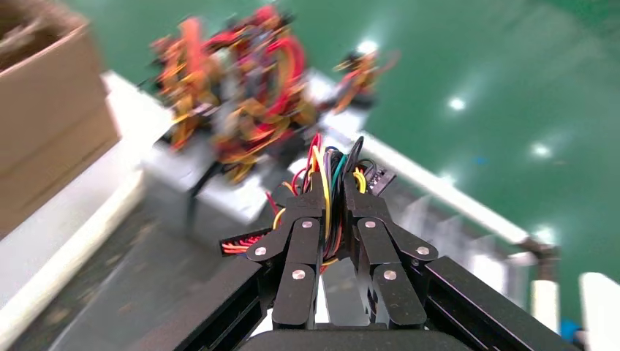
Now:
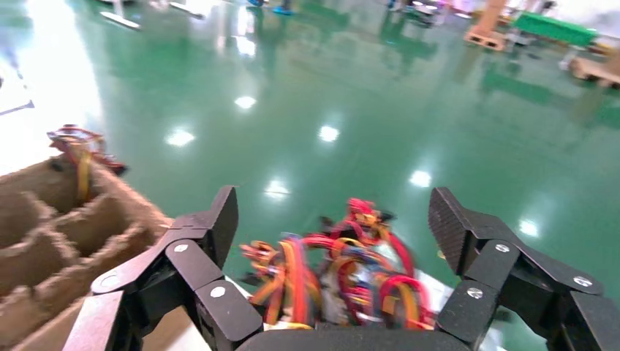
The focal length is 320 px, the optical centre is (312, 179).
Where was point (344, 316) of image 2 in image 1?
[236, 90]
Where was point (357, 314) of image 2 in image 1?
[246, 86]
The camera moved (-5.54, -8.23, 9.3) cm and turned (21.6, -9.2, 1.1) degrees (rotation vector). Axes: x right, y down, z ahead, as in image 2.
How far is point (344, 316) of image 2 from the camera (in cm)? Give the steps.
Match in image 1: (236, 90)
Lens distortion: small
Corrected for the turn = (236, 90) rotated by (-21.6, 9.2, -1.1) degrees = (290, 215)
Parallax in y = 215 - 316 = -101 px
Pixels from centre = 215 - 179 = 36 px
Depth = (focal length * move down - pixels from centre * move ahead) / parallax = (320 * (-8.23) - 36 * 9.3) / (-101) = (-2633.6 - 334.8) / (-101) = -2968.4 / (-101) = 29.4 cm
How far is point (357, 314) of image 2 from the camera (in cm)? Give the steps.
Match in image 1: (246, 86)
Lens distortion: small
Corrected for the turn = (246, 86) rotated by (-21.6, 9.2, -1.1) degrees = (300, 211)
Parallax in y = 211 - 314 = -103 px
Pixels from centre = 211 - 179 = 32 px
Depth = (focal length * move down - pixels from centre * move ahead) / parallax = (320 * (-8.23) - 32 * 9.3) / (-103) = (-2633.6 - 297.6) / (-103) = -2931.2 / (-103) = 28.5 cm
